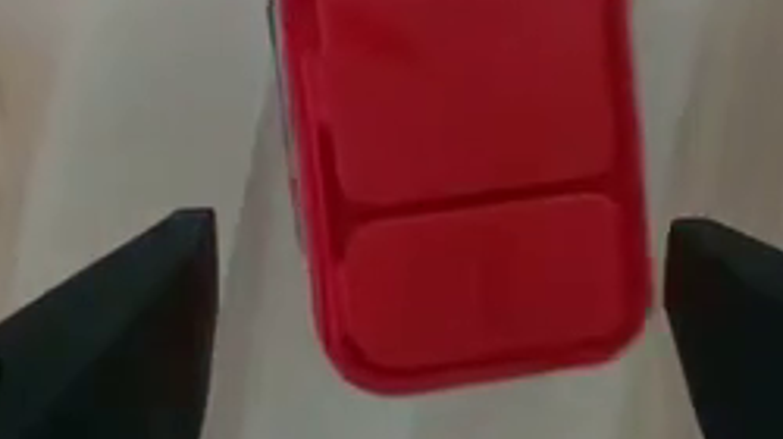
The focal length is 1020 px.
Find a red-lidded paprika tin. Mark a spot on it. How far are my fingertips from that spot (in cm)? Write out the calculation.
Where the fingertips would meet: at (447, 256), depth ≈ 11.0 cm
Red-lidded paprika tin: at (461, 142), depth ≈ 13.6 cm
Forward = object depth − fingertip depth = 13.6 − 11.0 = 2.6 cm
Right of the fingertips ≈ 0.4 cm
Down from the fingertips ≈ -1.1 cm
Straight-line distance = √(forward² + right² + down²) = √(2.6² + 0.4² + (-1.1)²) = 2.9 cm
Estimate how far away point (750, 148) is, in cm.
22.7
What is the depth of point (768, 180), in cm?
22.8
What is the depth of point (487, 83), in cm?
13.6
